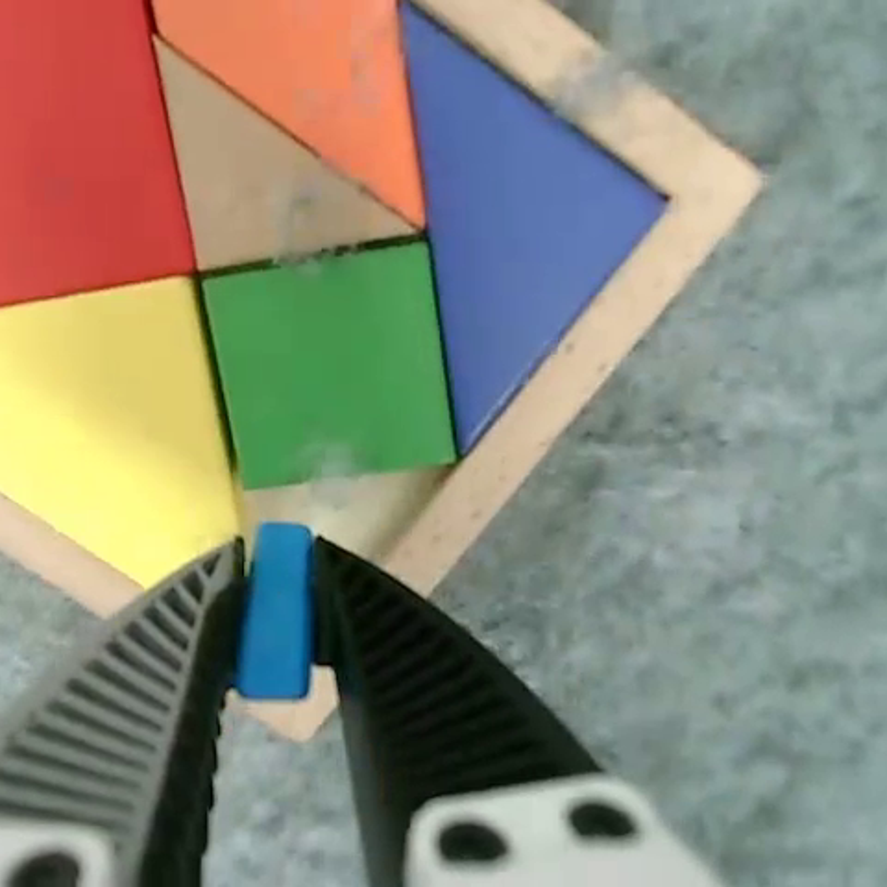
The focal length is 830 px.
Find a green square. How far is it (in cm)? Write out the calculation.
Pixel: (335, 361)
Opposite edges: (220, 380), (441, 350)
Span in the image = √((441 - 220)² + (380 - 350)²) = 223 px
Real span ≈ 3.6 cm
Depth = focal length × real span / span in the image = 830 × 3.6 / 223 = 13.4 cm
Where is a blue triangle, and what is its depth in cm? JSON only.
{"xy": [518, 243], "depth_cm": 12.7}
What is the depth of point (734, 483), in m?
0.14
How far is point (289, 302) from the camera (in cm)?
13.1
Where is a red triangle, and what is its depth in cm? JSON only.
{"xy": [2, 167], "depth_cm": 12.9}
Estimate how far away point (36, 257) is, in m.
0.13
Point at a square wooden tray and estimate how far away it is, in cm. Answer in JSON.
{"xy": [619, 315], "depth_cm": 13.0}
